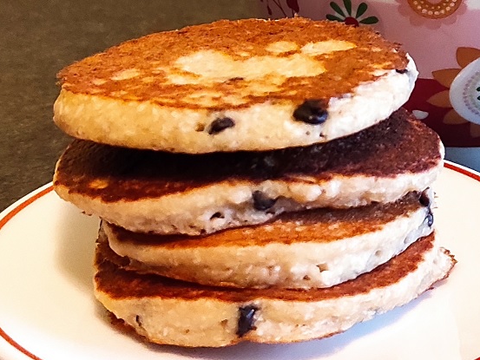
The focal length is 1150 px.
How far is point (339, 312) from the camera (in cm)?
29.5
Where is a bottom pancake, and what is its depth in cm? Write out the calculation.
Location: (261, 306)
Endpoints: (108, 309), (446, 275)
Size in the image = √((446 - 108)² + (309 - 275)²) = 340 px
Physical size ≈ 8.8 cm
Depth = focal length · physical size / size in the image = 1150 · 8.8 / 340 = 29.8 cm
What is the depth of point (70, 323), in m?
0.306
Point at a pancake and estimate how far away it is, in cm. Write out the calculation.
Location: (246, 180)
Endpoints: (59, 195), (442, 161)
Size in the image = √((442 - 59)² + (195 - 161)²) = 385 px
Physical size ≈ 9.9 cm
Depth = focal length · physical size / size in the image = 1150 · 9.9 / 385 = 29.6 cm
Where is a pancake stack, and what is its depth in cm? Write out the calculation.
Location: (252, 181)
Endpoints: (64, 153), (432, 206)
Size in the image = √((432 - 64)² + (206 - 153)²) = 372 px
Physical size ≈ 9.6 cm
Depth = focal length · physical size / size in the image = 1150 · 9.6 / 372 = 29.7 cm
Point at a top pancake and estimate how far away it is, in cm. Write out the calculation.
Location: (234, 86)
Endpoints: (55, 104), (414, 73)
Size in the image = √((414 - 55)² + (104 - 73)²) = 360 px
Physical size ≈ 9.4 cm
Depth = focal length · physical size / size in the image = 1150 · 9.4 / 360 = 30.0 cm
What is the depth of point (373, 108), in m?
0.293
